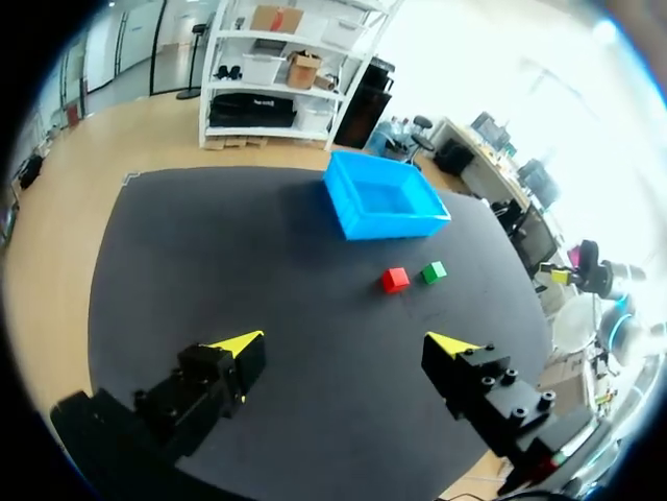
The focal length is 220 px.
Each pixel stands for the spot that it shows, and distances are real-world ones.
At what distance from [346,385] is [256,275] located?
0.609 feet

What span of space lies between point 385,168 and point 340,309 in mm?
324

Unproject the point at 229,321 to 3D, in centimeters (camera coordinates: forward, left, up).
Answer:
(23.2, 13.8, -8.1)

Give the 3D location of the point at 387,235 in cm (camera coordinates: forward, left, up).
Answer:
(39.7, -8.0, 3.7)

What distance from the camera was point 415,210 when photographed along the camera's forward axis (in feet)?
1.60

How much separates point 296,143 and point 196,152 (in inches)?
34.57

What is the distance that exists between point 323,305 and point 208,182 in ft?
0.97

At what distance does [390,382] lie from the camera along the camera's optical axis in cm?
26.0

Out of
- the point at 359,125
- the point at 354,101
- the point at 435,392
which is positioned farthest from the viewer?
the point at 359,125

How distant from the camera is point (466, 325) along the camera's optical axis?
365 millimetres

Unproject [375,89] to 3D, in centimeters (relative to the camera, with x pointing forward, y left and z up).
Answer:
(154.4, -29.0, 149.1)

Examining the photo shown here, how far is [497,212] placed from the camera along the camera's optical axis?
168.8cm

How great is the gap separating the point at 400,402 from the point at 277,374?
0.561 feet

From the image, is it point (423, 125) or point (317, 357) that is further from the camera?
point (423, 125)

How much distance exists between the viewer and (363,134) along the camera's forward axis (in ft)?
6.38

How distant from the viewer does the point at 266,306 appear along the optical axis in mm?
261

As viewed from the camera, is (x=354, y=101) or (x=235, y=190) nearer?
(x=235, y=190)

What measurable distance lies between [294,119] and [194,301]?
5.937ft

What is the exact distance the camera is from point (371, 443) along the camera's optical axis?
0.667 feet

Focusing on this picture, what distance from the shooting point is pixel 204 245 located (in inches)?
10.54

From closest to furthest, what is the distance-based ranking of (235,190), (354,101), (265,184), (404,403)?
(404,403) < (235,190) < (265,184) < (354,101)

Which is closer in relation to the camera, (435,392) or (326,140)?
(435,392)

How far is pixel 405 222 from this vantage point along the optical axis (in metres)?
0.37
